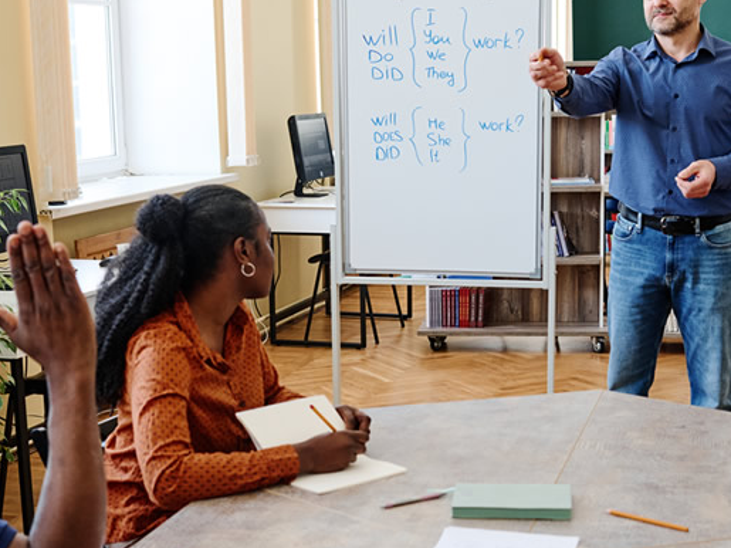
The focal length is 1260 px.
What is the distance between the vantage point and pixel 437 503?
216 cm

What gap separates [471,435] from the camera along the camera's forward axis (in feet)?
8.53

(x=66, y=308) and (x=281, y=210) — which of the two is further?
(x=281, y=210)

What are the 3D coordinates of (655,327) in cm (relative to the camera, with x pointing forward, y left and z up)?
(387, -90, -16)

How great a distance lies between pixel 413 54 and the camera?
4.23 metres

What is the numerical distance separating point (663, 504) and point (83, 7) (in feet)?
16.0

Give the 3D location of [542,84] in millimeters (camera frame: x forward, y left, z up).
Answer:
(3802, -533, 567)

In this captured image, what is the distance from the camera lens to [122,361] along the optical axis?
7.99 feet

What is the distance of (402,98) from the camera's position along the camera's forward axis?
4.27m

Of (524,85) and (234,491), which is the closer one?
(234,491)

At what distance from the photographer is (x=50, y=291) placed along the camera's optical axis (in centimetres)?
151

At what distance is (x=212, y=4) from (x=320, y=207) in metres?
1.17

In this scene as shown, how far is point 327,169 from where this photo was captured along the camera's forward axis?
7.36 meters

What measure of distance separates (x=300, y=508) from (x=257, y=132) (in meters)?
5.31

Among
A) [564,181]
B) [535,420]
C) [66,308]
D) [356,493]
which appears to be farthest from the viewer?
[564,181]

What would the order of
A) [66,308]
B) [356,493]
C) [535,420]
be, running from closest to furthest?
[66,308] → [356,493] → [535,420]

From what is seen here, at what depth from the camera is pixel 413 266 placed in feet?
14.4

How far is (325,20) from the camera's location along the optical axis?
816 cm

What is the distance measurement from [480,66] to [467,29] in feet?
0.41

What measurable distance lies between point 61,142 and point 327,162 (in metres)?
2.39

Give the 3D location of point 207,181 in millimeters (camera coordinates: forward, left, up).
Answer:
(6594, 814, 478)

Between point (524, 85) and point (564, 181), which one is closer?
point (524, 85)

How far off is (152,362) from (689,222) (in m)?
2.03
